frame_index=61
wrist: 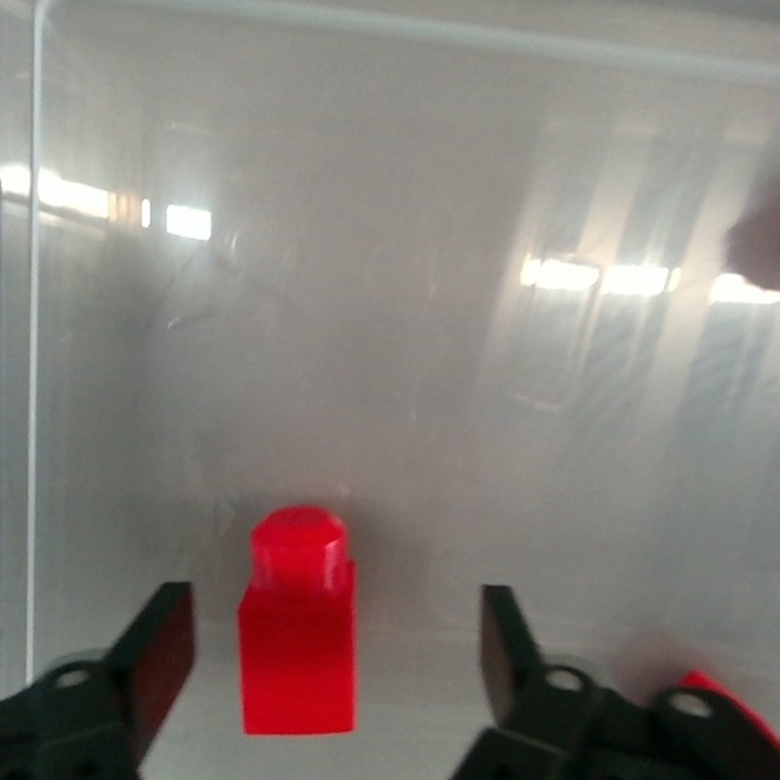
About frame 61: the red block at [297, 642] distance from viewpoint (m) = 0.163
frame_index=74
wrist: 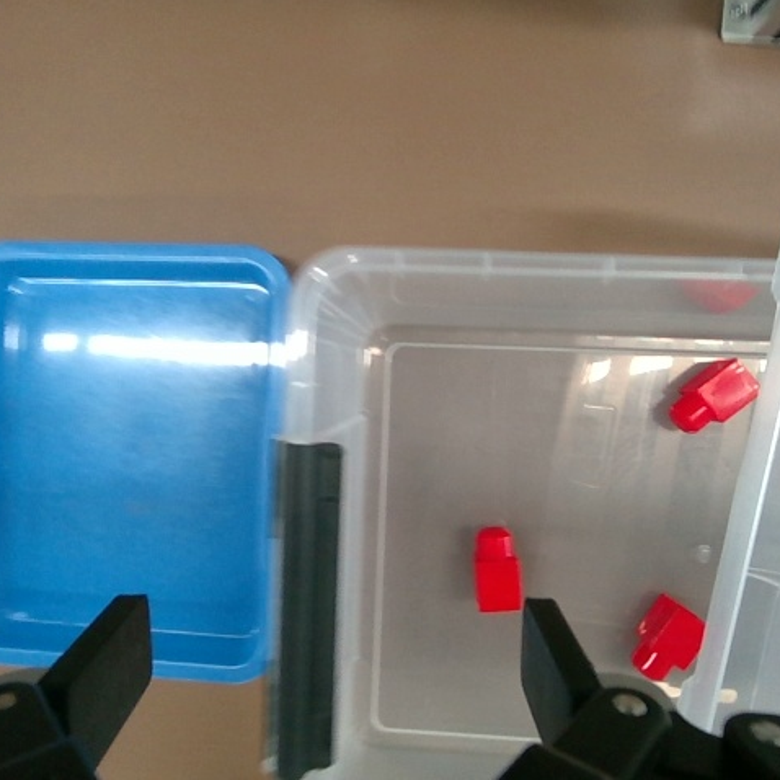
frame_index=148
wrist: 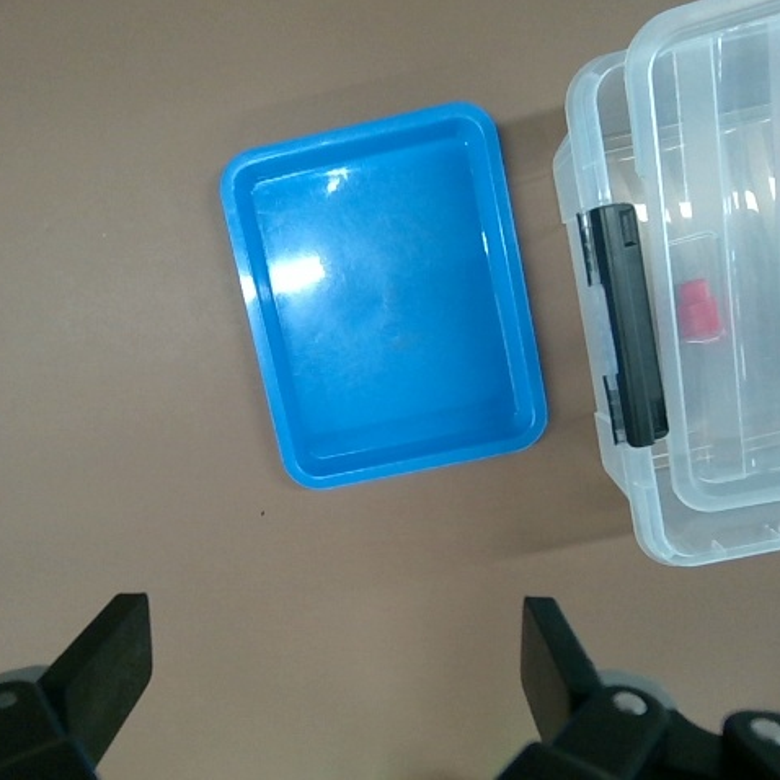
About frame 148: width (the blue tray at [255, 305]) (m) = 0.266
